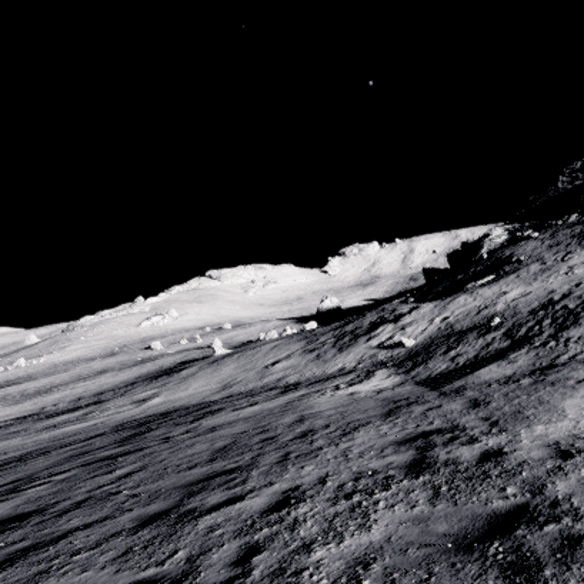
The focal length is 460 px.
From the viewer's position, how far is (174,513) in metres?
7.09

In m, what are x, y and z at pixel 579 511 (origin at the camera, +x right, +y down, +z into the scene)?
(2.97, 2.28, 4.23)

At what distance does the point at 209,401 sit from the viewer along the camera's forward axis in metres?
23.1

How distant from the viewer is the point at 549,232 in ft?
152

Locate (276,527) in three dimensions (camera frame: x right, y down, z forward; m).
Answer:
(-0.18, 2.98, 5.57)

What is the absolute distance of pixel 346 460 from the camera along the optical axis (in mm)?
7799

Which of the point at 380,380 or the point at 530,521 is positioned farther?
the point at 380,380

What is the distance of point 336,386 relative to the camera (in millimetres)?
18270

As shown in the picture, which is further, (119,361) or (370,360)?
(119,361)

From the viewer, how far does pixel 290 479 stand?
7375mm

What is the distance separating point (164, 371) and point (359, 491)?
1548 inches

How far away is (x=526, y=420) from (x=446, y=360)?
10.4 metres

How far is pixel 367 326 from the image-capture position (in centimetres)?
3070

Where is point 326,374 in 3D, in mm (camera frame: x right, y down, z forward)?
(1837, 4357, 23119)

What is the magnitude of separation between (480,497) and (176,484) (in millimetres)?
5925

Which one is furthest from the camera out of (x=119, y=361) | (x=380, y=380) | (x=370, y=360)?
(x=119, y=361)

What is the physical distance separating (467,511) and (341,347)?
75.2 ft

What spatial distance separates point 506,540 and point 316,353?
24.6 meters

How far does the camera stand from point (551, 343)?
14930 millimetres

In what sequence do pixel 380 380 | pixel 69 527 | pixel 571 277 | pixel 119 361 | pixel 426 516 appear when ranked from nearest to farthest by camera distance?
pixel 426 516, pixel 69 527, pixel 380 380, pixel 571 277, pixel 119 361

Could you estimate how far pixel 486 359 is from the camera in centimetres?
1632

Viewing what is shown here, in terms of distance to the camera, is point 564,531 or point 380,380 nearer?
point 564,531

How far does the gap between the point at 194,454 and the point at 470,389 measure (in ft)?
24.6
